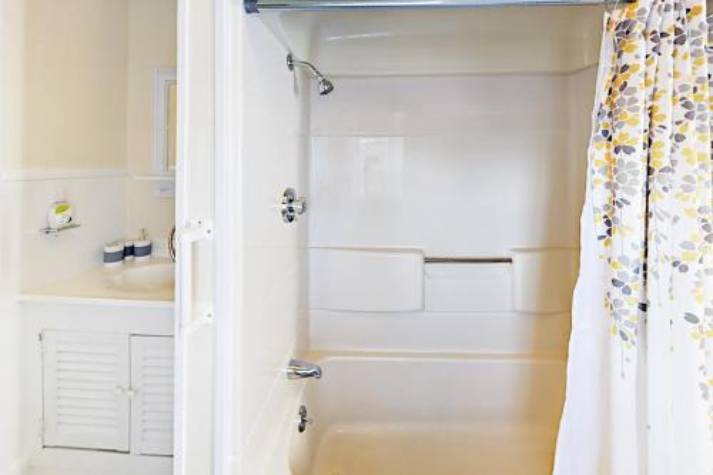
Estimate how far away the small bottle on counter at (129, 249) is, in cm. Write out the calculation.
Edges: (128, 239), (128, 261)
Real size ≈ 9.3 cm
Size in the image = 261 - 239 = 22 px
Focal length ≈ 490 px
Depth = focal length · real size / size in the image = 490 · 9.3 / 22 = 207.1 cm
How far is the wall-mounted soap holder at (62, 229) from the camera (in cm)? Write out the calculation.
Edges: (40, 232), (80, 227)
Real size ≈ 14.1 cm
Size in the image = √((80 - 40)² + (232 - 227)²) = 40 px
Depth = focal length · real size / size in the image = 490 · 14.1 / 40 = 172.7 cm
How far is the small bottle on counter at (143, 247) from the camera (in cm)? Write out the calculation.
Edges: (143, 227), (143, 262)
Real size ≈ 15.2 cm
Size in the image = 262 - 227 = 35 px
Depth = focal length · real size / size in the image = 490 · 15.2 / 35 = 212.8 cm
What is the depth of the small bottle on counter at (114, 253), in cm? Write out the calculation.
Edges: (113, 242), (113, 266)
Real size ≈ 10.0 cm
Size in the image = 266 - 242 = 24 px
Depth = focal length · real size / size in the image = 490 · 10.0 / 24 = 204.2 cm
